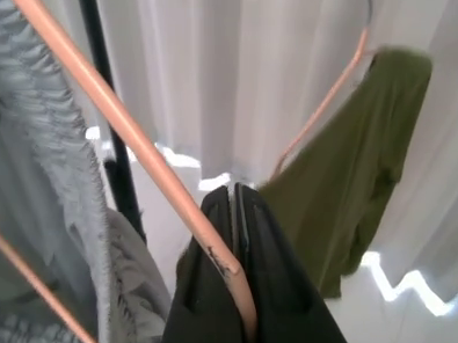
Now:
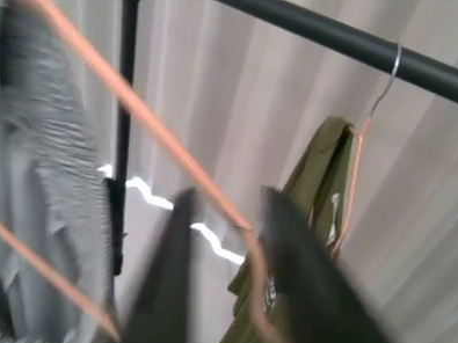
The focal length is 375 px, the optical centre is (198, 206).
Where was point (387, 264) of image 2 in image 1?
[427, 187]
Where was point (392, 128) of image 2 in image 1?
[410, 36]
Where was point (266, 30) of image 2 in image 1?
out of view
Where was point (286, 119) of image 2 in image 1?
[291, 53]
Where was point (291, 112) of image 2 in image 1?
[294, 44]
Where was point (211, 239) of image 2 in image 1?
hidden
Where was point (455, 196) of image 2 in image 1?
out of view
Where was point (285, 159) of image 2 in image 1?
[297, 97]
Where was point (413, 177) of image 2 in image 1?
[442, 87]
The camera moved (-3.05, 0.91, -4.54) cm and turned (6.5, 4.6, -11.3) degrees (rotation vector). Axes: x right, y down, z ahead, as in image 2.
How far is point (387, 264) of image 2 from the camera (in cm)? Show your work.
Same point in image 1: (427, 187)
Lens distortion: small
Corrected for the turn = (427, 187) rotated by (-6.5, -4.6, 11.3) degrees = (384, 270)
Parallax in y = 270 - 264 = 6 px, too small to triangulate
Depth by eye ≈ 116.5 cm
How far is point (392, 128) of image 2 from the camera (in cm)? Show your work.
Same point in image 1: (410, 36)
Lens distortion: small
Corrected for the turn = (410, 36) rotated by (-6.5, -4.6, 11.3) degrees = (388, 128)
Parallax in x = 388 - 392 = -4 px, too small to triangulate
Depth by eye ≈ 95.6 cm
